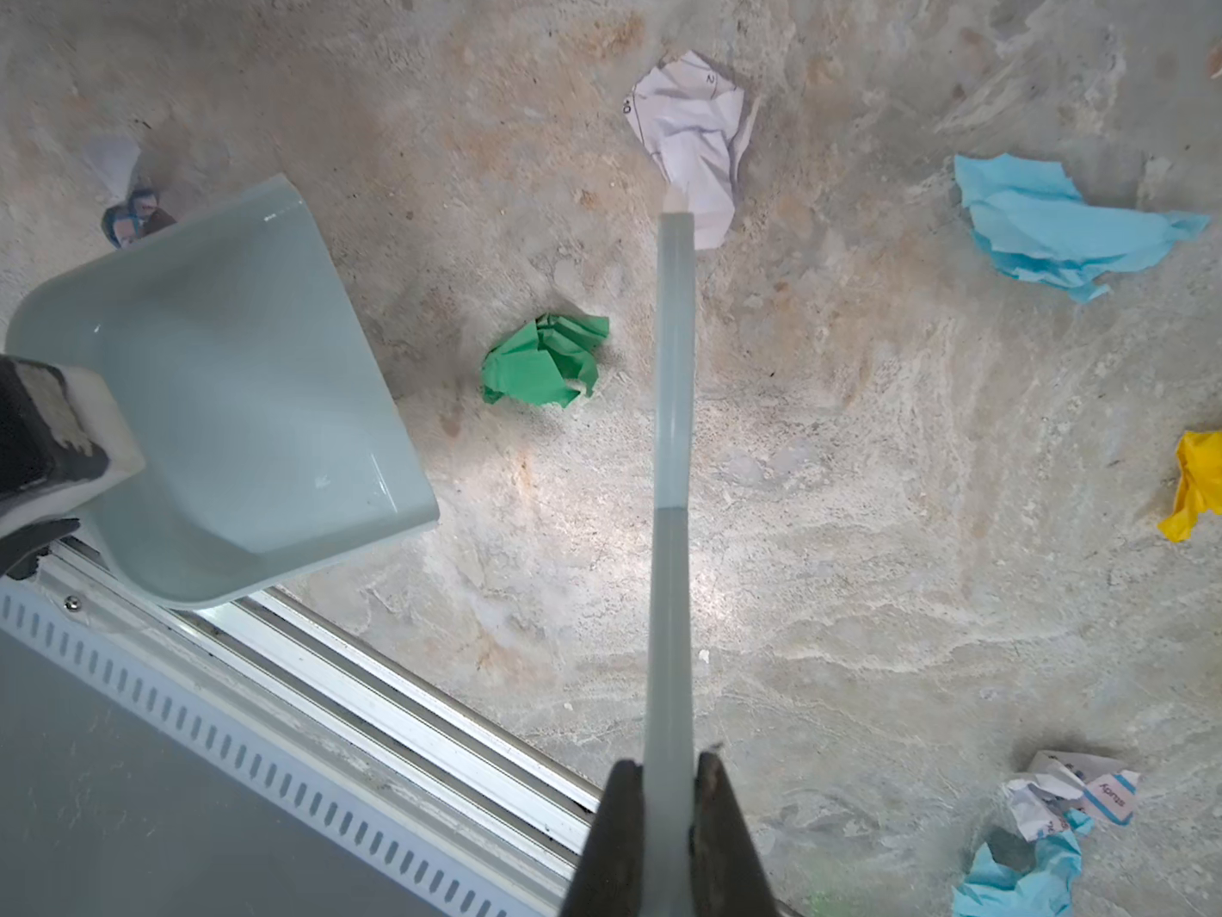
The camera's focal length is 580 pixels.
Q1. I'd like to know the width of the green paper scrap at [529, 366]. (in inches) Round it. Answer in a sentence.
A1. Edge to edge, the green paper scrap at [529, 366] spans 2 in.

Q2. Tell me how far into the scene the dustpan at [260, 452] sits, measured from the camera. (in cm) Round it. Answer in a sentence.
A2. The depth of the dustpan at [260, 452] is 23 cm.

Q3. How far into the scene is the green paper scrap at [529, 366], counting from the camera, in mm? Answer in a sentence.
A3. The distance from the camera to the green paper scrap at [529, 366] is 258 mm.

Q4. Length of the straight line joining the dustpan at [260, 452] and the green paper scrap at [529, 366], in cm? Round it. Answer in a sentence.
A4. Taking depth into account, the dustpan at [260, 452] and the green paper scrap at [529, 366] are 11 cm apart.

